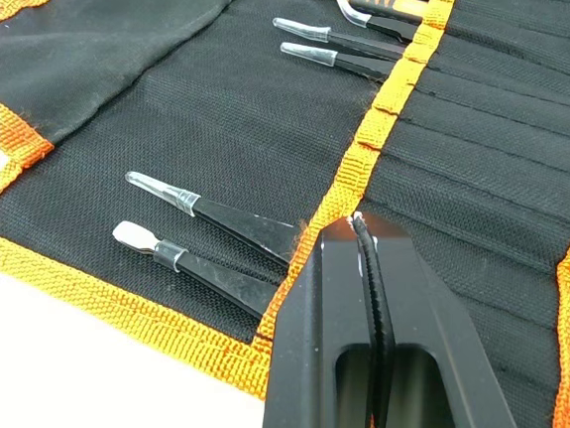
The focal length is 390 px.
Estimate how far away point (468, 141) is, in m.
0.126
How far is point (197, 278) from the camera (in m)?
0.103
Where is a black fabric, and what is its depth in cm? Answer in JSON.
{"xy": [248, 125], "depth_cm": 13.1}
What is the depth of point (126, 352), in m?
0.094
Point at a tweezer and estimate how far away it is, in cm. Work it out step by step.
Position in the image: (320, 34)
Endpoints: (272, 22), (402, 55)
Apparent size = sqrt((402 - 272)^2 + (55 - 22)^2) = 134 px
Actual size ≈ 5.7 cm
Distance from the camera = focal length * actual size / apparent size = 390 * 5.7 / 134 = 16.6 cm
